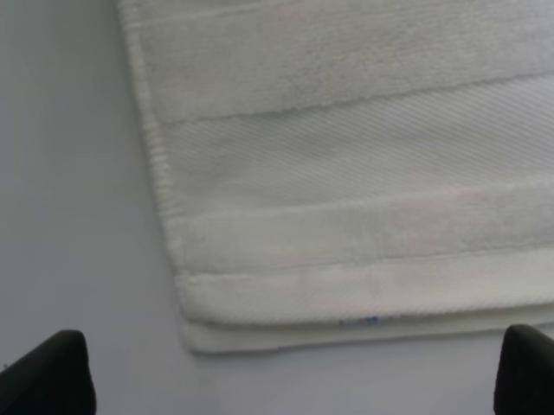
> What's the z-distance of the point at (x=338, y=191) from the camera? Answer in a sentence.
Its depth is about 16.1 cm.
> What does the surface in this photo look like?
A plain, smooth grey surface
> What's the distance to the point at (x=99, y=143) from the camera position? Tell me briefly.
Looks like 17.2 cm.
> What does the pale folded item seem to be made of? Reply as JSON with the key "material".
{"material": "terry cloth fabric"}
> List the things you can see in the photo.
A folded white towel and two black gripper tips
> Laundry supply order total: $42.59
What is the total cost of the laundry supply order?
$42.59
> How far off is the towel near (x=346, y=147) from whoever took this picture? Tell me briefly.
Looks like 15.7 cm.
